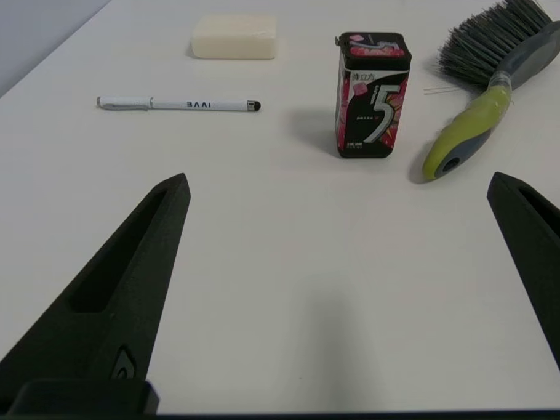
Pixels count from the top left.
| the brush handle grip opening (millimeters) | 27 |
